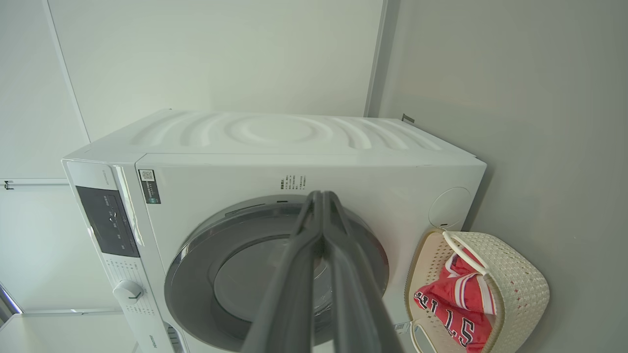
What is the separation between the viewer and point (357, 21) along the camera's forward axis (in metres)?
0.821

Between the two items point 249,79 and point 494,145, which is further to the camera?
point 249,79

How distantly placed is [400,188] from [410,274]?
208 millimetres

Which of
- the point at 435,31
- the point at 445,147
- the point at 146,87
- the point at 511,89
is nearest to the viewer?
the point at 511,89

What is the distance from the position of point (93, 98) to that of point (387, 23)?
42.53 inches

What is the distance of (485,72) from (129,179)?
2.434 ft

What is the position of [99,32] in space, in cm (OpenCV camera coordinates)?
(-68.4, -53.3, 73.3)

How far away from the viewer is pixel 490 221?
1.572 feet

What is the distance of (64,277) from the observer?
3.354ft

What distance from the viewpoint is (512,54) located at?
1.445ft

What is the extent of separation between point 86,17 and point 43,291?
1.177 m

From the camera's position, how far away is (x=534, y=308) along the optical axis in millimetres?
358

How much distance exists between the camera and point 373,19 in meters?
0.825

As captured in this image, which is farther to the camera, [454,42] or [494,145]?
[454,42]

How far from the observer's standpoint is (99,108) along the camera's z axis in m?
0.825

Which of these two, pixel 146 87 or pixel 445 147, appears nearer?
pixel 445 147

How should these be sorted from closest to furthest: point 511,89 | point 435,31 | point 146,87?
point 511,89, point 435,31, point 146,87

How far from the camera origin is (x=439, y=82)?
640 mm

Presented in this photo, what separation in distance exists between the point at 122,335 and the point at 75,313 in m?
0.242

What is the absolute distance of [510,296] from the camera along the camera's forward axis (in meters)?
0.342

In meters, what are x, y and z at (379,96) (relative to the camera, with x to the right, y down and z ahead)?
(0.273, -0.409, 0.969)

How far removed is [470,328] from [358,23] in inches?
37.17

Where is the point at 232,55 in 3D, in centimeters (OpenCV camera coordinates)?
(-27.5, -49.0, 81.9)
